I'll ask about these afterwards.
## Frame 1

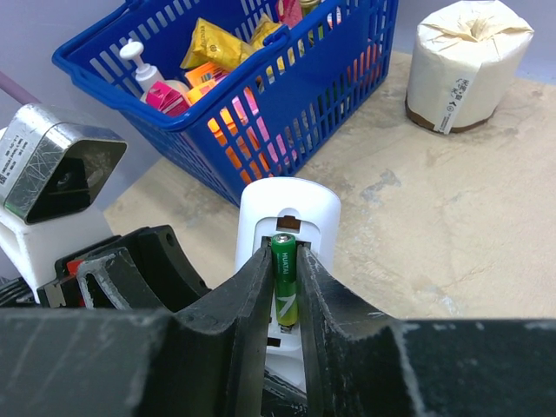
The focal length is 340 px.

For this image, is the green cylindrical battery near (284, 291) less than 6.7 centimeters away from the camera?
No
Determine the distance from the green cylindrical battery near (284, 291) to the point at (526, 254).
32.5 centimeters
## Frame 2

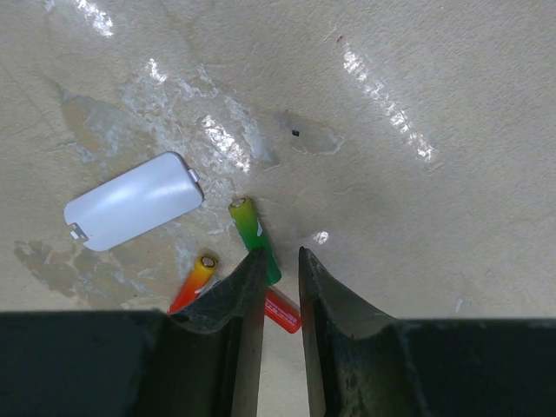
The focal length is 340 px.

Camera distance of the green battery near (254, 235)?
15.1 centimeters
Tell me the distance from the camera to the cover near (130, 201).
15.1 centimeters
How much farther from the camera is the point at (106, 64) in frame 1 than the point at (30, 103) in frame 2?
31.8 centimeters
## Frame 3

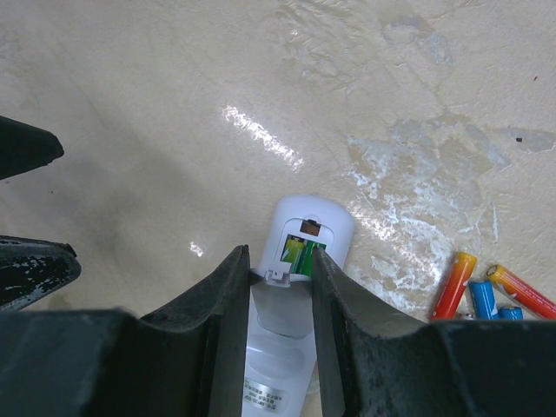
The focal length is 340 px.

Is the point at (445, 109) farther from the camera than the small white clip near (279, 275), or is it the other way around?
The point at (445, 109)
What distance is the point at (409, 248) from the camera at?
19.5 centimeters
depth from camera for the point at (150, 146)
22.2 centimeters
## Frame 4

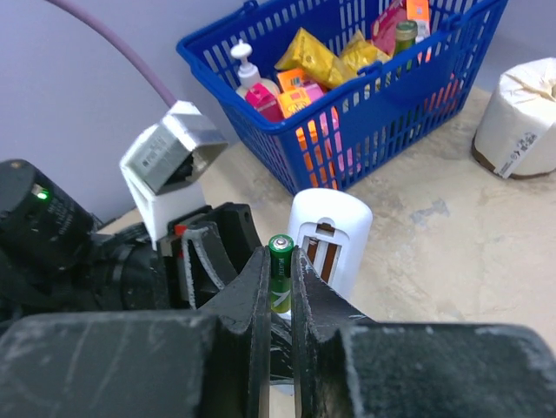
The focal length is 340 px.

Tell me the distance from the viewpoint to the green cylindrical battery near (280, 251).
13.7 centimeters
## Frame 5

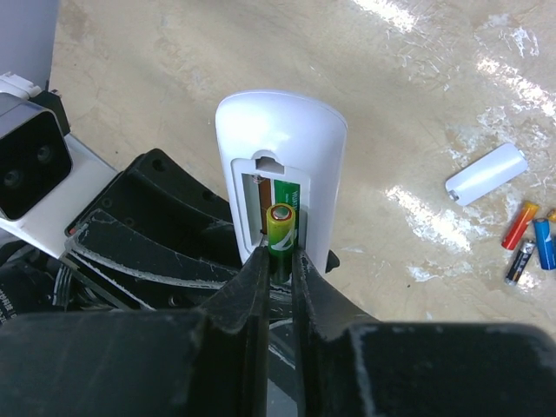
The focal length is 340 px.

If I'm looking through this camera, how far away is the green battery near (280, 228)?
12.6 centimeters
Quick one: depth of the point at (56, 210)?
16.8 centimeters
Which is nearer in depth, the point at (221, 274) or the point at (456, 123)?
The point at (221, 274)
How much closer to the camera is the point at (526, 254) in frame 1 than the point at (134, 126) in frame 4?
20.7 centimeters
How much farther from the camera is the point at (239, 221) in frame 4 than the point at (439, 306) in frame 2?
5.4 centimeters
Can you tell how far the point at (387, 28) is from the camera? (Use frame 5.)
28.5 centimeters
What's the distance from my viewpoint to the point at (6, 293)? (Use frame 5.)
19.5 centimeters
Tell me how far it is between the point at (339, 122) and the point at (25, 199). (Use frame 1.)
43.8 centimeters
